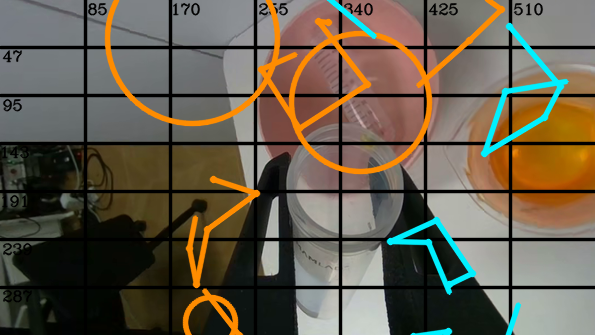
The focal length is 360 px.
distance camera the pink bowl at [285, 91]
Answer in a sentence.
From the lens, the pink bowl at [285, 91] is about 31.8 cm away.
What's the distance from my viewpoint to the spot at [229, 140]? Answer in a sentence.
The spot at [229, 140] appears at a camera distance of 92.3 cm.
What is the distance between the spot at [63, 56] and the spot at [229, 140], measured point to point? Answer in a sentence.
Between the spot at [63, 56] and the spot at [229, 140], the distance is 55.4 cm.
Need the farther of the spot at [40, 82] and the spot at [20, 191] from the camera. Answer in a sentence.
Of the spot at [40, 82] and the spot at [20, 191], the camera is farther from the spot at [20, 191].
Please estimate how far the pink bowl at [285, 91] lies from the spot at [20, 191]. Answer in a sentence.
distance from the pink bowl at [285, 91] to the spot at [20, 191] is roughly 238.5 cm
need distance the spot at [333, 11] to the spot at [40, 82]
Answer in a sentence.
The direct distance between the spot at [333, 11] and the spot at [40, 82] works out to 35.0 cm.
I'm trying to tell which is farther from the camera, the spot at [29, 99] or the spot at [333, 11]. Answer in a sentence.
Of the spot at [29, 99] and the spot at [333, 11], the one with the larger depth is the spot at [29, 99].
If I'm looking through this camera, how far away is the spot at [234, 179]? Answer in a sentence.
The z-distance from the camera to the spot at [234, 179] is 150.9 cm.
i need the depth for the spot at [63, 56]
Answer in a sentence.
Measured from the camera, the spot at [63, 56] is 37.5 cm away.
